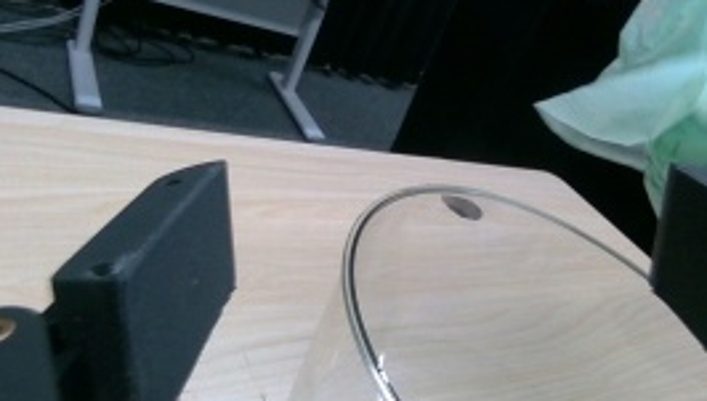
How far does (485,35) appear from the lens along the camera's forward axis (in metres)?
1.635

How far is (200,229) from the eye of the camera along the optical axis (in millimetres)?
85

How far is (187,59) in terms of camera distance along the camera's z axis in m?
2.251

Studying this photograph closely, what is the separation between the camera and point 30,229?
34.8 centimetres

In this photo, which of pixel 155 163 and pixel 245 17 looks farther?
pixel 245 17

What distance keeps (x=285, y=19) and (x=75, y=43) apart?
2.325 feet

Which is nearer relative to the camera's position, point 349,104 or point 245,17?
point 245,17

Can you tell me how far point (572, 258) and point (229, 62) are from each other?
2.314 m

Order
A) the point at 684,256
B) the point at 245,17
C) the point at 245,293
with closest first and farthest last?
the point at 684,256, the point at 245,293, the point at 245,17

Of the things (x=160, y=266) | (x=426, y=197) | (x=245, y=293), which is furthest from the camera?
(x=245, y=293)

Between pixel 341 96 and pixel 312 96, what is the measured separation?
0.607 feet

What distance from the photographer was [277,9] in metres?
2.093

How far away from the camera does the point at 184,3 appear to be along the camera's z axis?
6.336 ft

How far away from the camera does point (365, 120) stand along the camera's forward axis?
8.121 feet

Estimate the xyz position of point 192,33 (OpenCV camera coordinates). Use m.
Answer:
(-0.656, -0.689, 2.369)

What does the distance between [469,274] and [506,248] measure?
19 millimetres

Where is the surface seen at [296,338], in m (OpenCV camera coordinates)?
(-0.034, 0.083, 0.359)

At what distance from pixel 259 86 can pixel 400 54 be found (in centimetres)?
82.6

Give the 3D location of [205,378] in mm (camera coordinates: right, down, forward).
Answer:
(-76, 92, 313)

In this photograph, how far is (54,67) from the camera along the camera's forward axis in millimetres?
1826

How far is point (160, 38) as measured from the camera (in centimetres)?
229.9

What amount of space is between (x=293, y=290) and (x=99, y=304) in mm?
330

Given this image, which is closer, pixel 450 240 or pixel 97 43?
pixel 450 240
